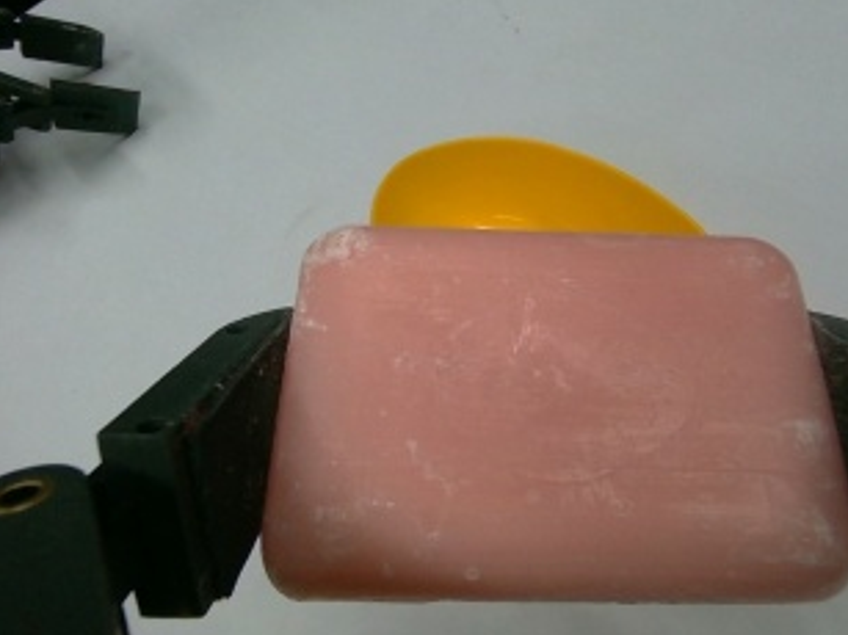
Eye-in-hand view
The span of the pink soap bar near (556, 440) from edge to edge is 5cm.
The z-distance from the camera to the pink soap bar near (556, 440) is 8cm.
